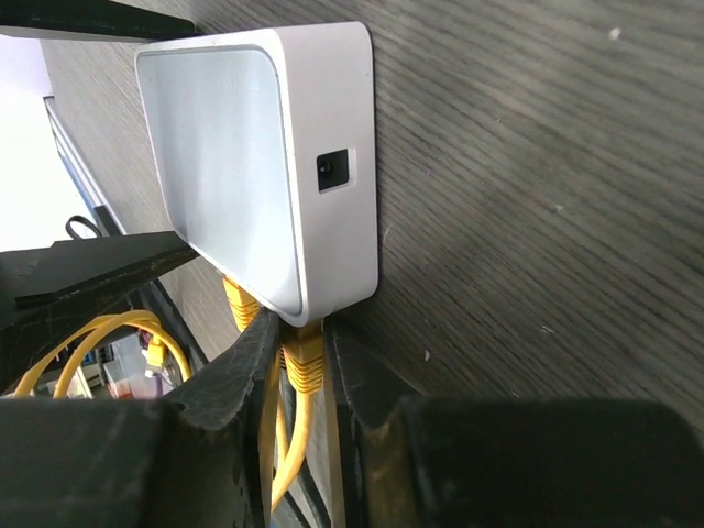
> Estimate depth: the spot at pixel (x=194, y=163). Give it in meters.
0.141 m
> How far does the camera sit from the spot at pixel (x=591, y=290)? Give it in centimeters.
8.1 cm
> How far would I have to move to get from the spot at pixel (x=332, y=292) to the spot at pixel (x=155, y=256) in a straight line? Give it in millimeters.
83 mm
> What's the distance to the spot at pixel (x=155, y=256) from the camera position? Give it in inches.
6.5 in
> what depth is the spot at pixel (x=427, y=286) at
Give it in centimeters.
11.3 cm
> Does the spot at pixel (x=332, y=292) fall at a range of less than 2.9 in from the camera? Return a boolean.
false
